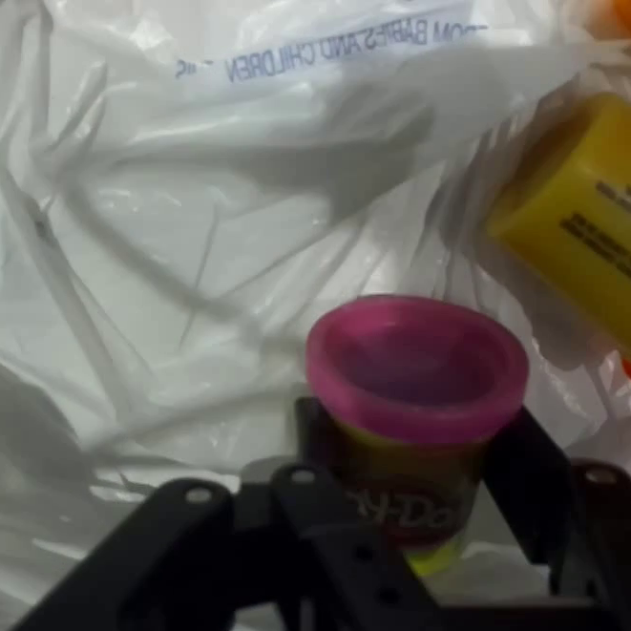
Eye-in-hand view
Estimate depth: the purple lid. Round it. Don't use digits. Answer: Seven inches.
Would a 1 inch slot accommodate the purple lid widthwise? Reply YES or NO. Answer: NO.
